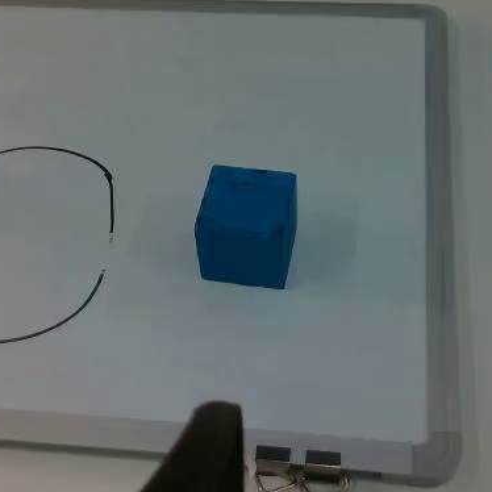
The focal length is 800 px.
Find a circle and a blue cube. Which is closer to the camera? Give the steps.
Circle: at (0, 245), depth ≈ 49.7 cm
Blue cube: at (246, 226), depth ≈ 42.7 cm
Depths: 42.7 < 49.7
Closer to the camera: blue cube
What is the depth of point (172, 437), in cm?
40.7
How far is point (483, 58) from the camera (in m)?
0.600
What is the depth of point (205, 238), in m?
0.437
